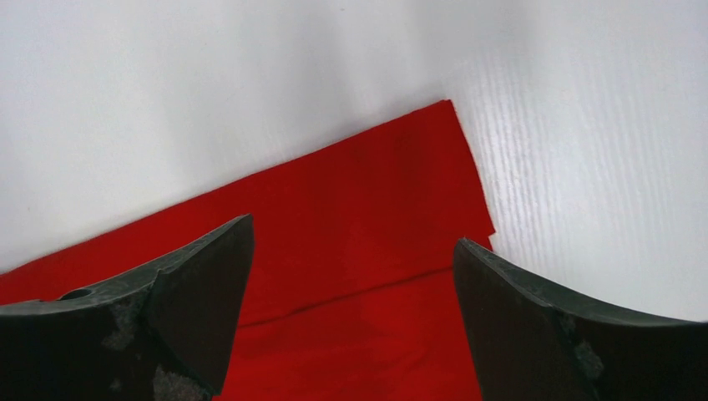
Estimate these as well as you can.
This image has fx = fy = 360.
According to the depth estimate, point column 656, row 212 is 8.8 inches from the camera.
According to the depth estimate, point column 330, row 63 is 9.1 inches from the camera.
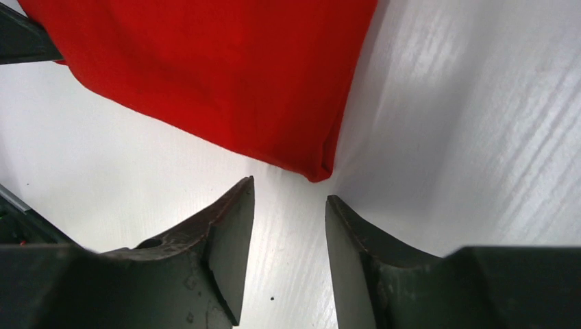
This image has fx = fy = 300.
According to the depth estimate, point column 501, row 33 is 3.8 inches from the camera.
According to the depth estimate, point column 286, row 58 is 4.9 inches from the camera.
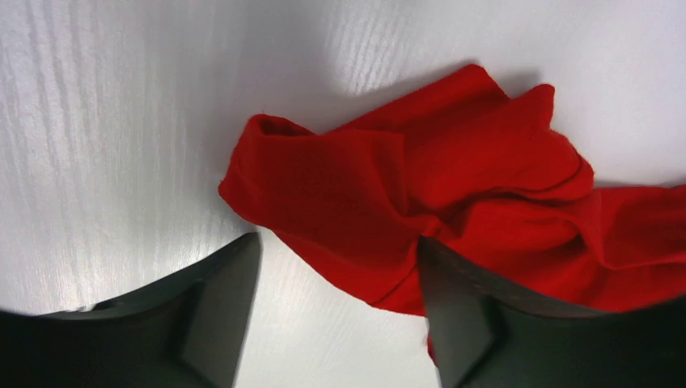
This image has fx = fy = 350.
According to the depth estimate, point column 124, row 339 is 2.2 inches from the camera.
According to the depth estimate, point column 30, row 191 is 4.3 inches from the camera.
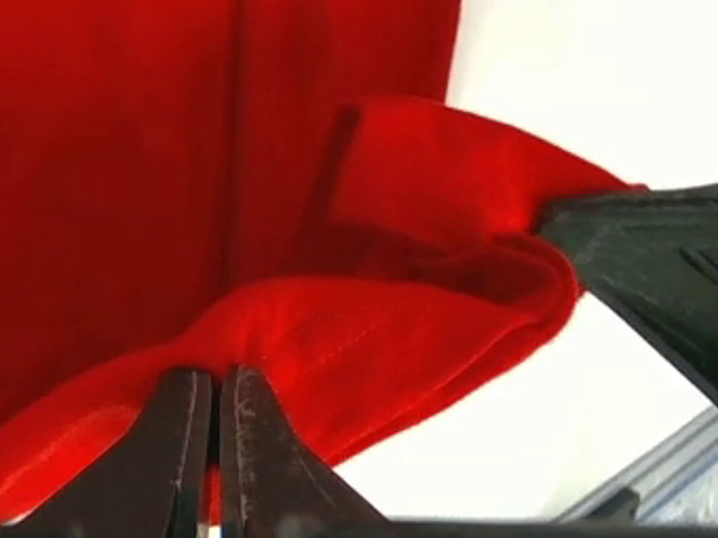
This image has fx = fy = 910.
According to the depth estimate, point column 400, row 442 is 16.0 inches from the camera.
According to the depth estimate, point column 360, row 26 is 11.0 inches from the camera.
